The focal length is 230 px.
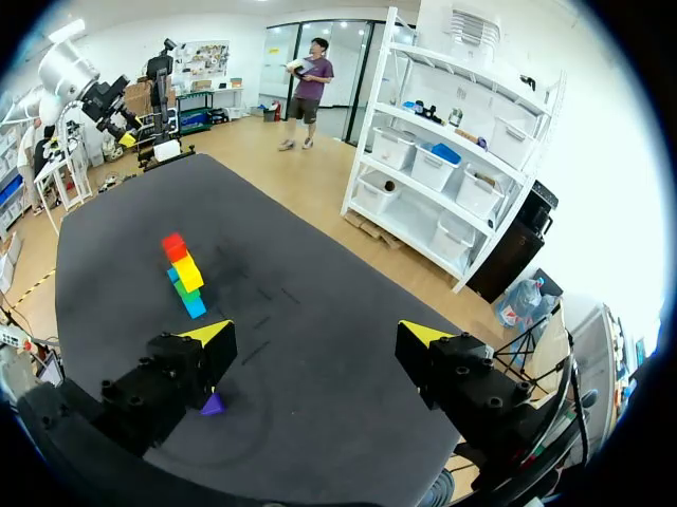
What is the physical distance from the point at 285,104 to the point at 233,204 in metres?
4.018

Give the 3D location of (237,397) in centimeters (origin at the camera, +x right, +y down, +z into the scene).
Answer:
(-12.6, 21.9, 25.2)

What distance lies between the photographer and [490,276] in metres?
1.326

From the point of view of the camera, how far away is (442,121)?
123.3 cm

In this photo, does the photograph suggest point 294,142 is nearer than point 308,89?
No

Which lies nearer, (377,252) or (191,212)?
(191,212)

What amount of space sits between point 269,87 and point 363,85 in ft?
6.762

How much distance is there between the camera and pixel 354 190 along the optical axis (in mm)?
1805

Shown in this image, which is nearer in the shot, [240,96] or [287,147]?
[287,147]

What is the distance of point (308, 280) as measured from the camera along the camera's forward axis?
1.427 feet

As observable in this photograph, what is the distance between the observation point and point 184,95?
2.319m

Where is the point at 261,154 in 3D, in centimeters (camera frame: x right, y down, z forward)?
(-76.8, -112.6, 250.4)

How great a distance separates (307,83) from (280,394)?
9.213 feet

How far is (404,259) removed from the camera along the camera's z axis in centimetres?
160.6

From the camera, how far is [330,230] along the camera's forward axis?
1.702 meters

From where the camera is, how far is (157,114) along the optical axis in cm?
134.5

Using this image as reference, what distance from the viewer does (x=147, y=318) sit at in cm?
29.5

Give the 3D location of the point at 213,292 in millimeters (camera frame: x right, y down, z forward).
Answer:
(-206, 84, 372)

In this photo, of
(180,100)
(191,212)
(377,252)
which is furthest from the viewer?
(180,100)

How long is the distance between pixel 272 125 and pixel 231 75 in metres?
1.346

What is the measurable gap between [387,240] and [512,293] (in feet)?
3.640

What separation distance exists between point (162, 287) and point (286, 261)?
26.7cm

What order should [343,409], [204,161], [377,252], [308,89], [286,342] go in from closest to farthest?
1. [343,409]
2. [286,342]
3. [204,161]
4. [377,252]
5. [308,89]
